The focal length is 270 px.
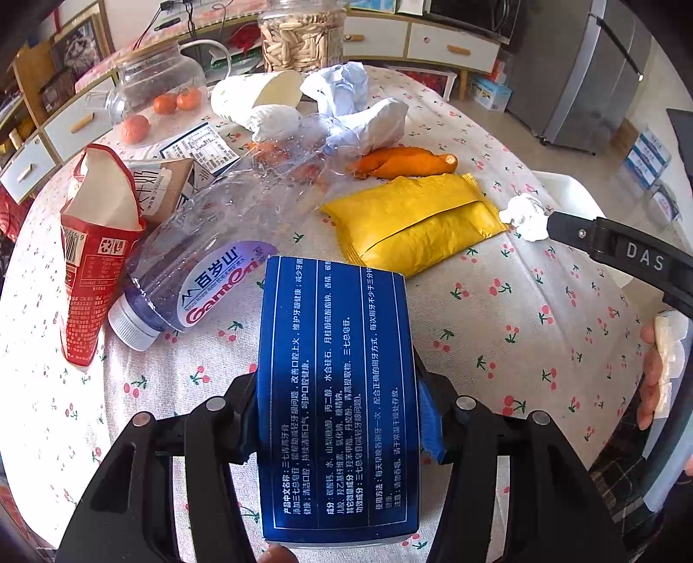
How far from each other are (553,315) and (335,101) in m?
0.22

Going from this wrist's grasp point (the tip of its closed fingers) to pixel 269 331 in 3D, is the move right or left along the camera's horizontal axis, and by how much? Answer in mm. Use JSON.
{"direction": "left", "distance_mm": 24}

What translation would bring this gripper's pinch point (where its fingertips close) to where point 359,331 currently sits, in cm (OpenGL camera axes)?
(0.7, 1.9, 3.7)

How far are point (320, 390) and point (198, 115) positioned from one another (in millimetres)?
363

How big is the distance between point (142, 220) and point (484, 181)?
271 mm

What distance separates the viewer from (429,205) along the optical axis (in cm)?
16.6

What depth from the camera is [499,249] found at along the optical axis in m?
0.17

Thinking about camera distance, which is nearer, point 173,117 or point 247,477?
point 247,477

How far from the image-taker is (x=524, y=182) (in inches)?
8.71

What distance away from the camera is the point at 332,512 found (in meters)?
0.06

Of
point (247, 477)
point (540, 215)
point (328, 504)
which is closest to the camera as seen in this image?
point (328, 504)

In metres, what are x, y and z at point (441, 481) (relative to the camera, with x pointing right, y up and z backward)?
(0.051, -0.100, -0.103)

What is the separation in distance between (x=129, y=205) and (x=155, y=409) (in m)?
0.12

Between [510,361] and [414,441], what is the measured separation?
0.303 ft

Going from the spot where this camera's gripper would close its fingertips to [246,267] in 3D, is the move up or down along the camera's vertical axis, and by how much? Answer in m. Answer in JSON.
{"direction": "up", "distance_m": 0.044}

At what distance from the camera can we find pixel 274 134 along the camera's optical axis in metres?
0.15

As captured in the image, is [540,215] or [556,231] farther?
[540,215]

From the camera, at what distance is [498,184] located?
8.11 inches

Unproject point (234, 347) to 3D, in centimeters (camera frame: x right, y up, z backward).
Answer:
(-5.9, -3.3, -13.5)

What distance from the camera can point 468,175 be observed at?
0.633 ft

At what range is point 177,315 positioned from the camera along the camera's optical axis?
110 mm

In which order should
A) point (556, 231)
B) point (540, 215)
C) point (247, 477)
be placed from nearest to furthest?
point (247, 477) → point (556, 231) → point (540, 215)

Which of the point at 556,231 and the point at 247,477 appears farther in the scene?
the point at 556,231

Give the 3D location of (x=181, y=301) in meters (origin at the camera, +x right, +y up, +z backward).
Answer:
(-0.075, -0.007, -0.109)

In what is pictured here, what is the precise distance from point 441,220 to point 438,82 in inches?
46.48

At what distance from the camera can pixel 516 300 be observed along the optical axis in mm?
151

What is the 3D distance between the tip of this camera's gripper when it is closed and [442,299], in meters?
0.07
